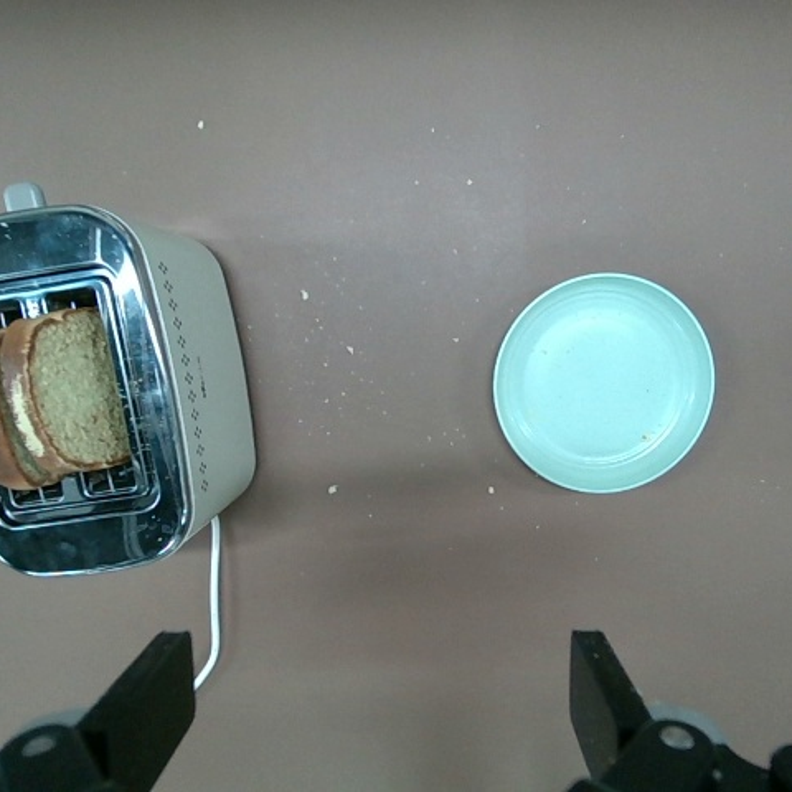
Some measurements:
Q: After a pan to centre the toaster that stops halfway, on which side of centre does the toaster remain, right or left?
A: left
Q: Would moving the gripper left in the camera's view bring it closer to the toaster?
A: yes
